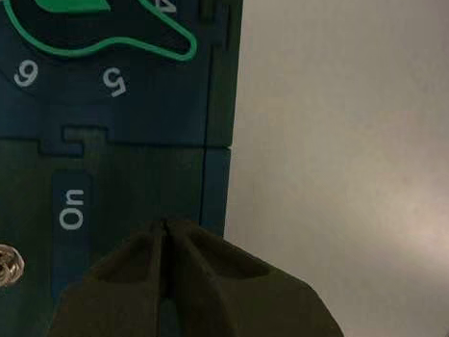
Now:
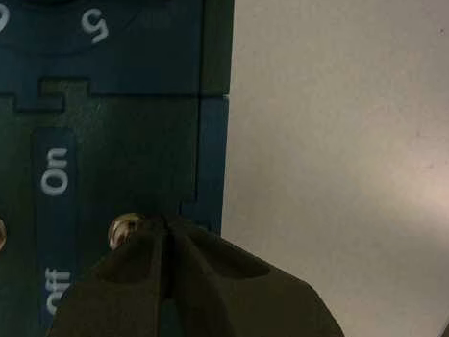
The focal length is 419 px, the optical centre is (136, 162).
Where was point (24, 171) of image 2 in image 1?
[44, 209]
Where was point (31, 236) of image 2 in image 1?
[46, 268]
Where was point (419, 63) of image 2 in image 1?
[405, 115]
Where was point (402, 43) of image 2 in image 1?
[389, 97]
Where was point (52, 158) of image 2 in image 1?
[70, 198]
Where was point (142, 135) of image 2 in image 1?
[152, 180]
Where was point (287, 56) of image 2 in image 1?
[284, 105]
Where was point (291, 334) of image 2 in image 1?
on the gripper
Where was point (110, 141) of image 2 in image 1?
[122, 184]
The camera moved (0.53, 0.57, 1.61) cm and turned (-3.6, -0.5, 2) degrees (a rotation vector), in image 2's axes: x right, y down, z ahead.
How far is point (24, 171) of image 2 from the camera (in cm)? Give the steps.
Match in image 1: (44, 209)
Lens distortion: small
With the camera's turn undone = (44, 209) rotated by (3.6, 0.5, -2) degrees = (50, 186)
Shift in x = 50 − 24 = 26 px
Pixels from centre = 50 − 136 = -86 px
Depth = (focal length × move right − pixels from centre × move ahead) ÷ shift = (419 × 0.53 − (-86) × 1.61) ÷ 26 = (222.07 − (-138.46)) ÷ 26 = 360.53 ÷ 26 = 13.9 cm
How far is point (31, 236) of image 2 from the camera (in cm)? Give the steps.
Match in image 1: (46, 268)
Lens distortion: small
With the camera's turn undone = (46, 268) rotated by (3.6, 0.5, -2) degrees = (54, 243)
Shift in x = 54 − 31 = 23 px
Pixels from centre = 54 − 136 = -82 px
Depth = (focal length × move right − pixels from centre × move ahead) ÷ shift = (419 × 0.53 − (-82) × 1.61) ÷ 23 = (222.07 − (-132.02)) ÷ 23 = 354.09 ÷ 23 = 15.4 cm
